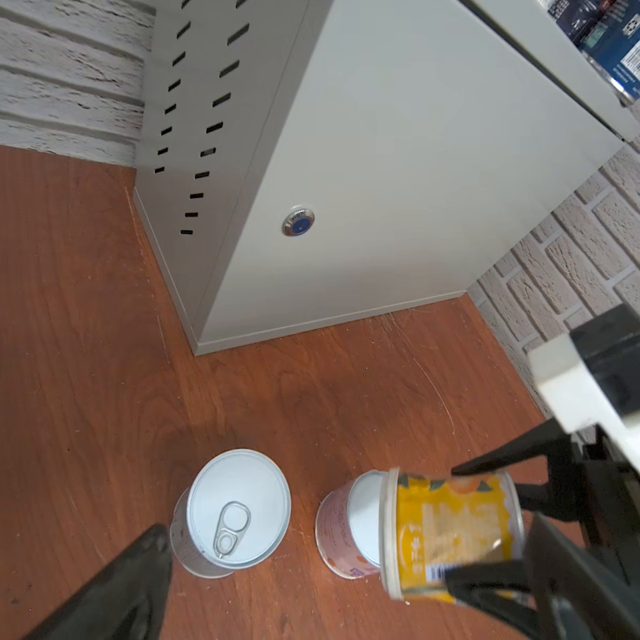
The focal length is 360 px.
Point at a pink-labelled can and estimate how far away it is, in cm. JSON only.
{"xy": [350, 508], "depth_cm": 30.3}
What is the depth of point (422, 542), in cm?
18.9
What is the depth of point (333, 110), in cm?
21.1
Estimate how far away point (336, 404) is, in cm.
42.7
